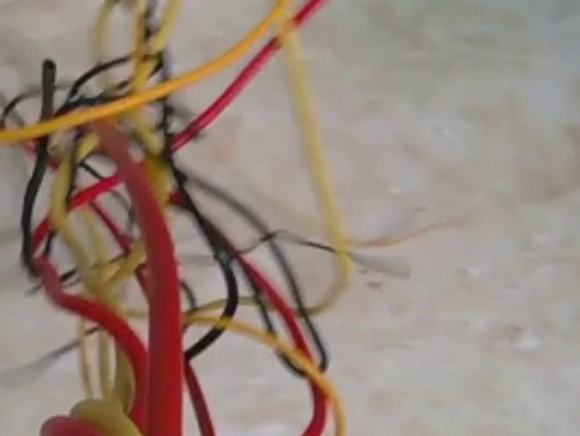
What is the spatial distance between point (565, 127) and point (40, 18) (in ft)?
0.982

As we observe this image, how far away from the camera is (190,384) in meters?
0.377

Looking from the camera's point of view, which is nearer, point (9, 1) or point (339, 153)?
point (9, 1)

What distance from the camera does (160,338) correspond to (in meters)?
0.082

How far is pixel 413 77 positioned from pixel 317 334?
0.164 metres

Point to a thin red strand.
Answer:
[160, 308]

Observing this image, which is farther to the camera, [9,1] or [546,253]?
[546,253]

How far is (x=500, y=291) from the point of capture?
0.456 meters

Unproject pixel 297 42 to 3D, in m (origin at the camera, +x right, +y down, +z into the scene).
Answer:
(0.003, -0.096, 0.472)

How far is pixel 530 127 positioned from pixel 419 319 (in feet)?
0.464

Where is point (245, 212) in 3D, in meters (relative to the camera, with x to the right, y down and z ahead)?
(-0.023, -0.003, 0.423)

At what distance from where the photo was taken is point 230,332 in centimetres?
39.6

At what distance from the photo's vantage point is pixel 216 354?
390 millimetres

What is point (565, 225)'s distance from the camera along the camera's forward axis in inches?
19.11

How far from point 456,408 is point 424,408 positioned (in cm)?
1.7

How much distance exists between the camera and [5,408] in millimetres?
349

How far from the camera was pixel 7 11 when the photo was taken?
41.9cm
